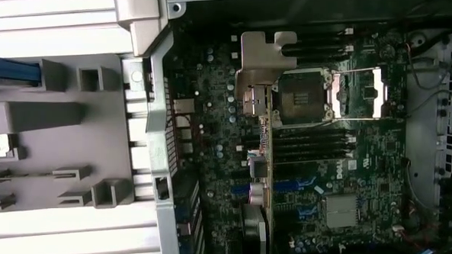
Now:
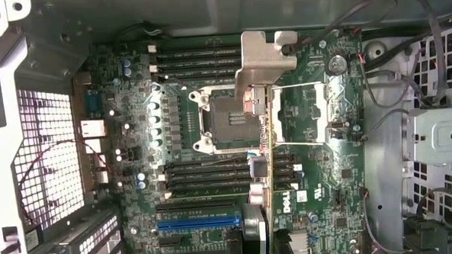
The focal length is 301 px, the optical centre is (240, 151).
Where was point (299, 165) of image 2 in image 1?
[354, 138]
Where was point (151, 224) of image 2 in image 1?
[225, 189]
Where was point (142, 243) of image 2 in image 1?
[217, 205]
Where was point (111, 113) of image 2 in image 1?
[196, 93]
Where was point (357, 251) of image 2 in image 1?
[397, 211]
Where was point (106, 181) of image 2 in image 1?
[191, 151]
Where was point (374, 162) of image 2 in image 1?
[414, 136]
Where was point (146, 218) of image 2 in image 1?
[221, 183]
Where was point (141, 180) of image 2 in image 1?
[219, 150]
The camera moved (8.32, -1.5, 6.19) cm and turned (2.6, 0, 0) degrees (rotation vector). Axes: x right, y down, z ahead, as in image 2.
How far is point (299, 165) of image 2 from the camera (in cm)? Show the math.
Match in image 1: (354, 138)
Lens distortion: small
With the camera's turn undone = (354, 138) rotated by (-2.6, 0, 0) degrees = (354, 152)
Parallax in x = 354 - 299 = 55 px
Pixels from centre = 354 - 240 = 114 px
Depth = (focal length * move right - pixels from centre * move ahead) / parallax = (301 * 8.32 - 114 * 6.19) / 55 = (2504.32 - 705.66) / 55 = 1798.66 / 55 = 32.7 cm
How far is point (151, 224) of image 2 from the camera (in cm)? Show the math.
Match in image 1: (225, 189)
Lens distortion: small
With the camera's turn undone = (225, 189) rotated by (-2.6, 0, 0) degrees = (225, 203)
Parallax in x = 225 - 151 = 74 px
Pixels from centre = 225 - 240 = -15 px
Depth = (focal length * move right - pixels from centre * move ahead) / parallax = (301 * 8.32 - (-15) * 6.19) / 74 = (2504.32 - (-92.85)) / 74 = 2597.17 / 74 = 35.1 cm
